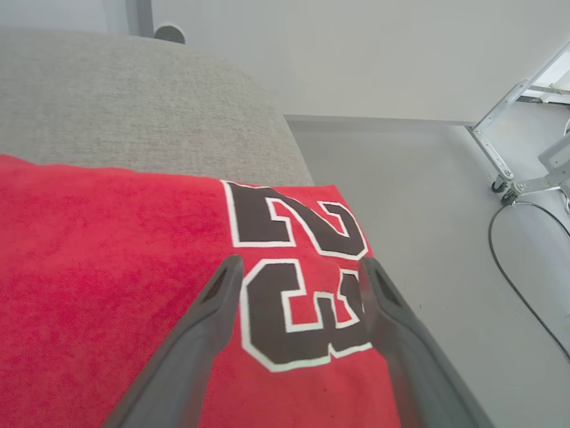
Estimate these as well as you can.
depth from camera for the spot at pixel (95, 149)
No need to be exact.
19 centimetres.
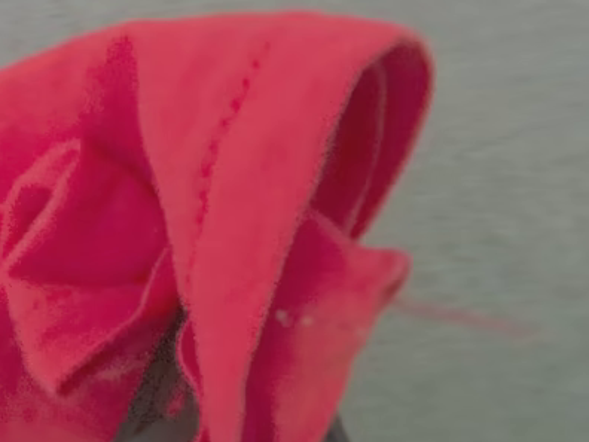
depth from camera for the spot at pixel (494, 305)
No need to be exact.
17 centimetres.
